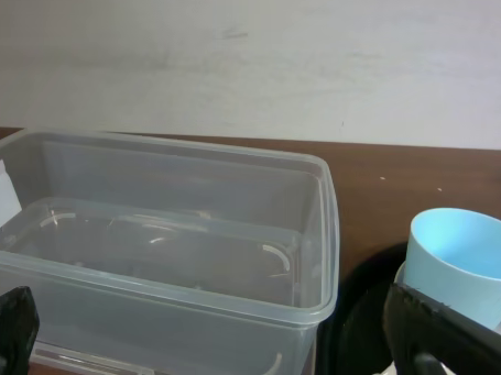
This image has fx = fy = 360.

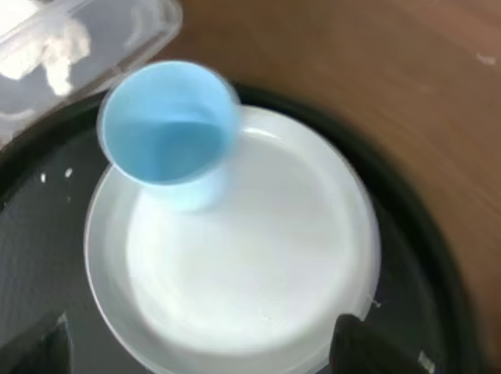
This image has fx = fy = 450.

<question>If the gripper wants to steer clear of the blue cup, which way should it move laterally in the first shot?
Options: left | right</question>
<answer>left</answer>
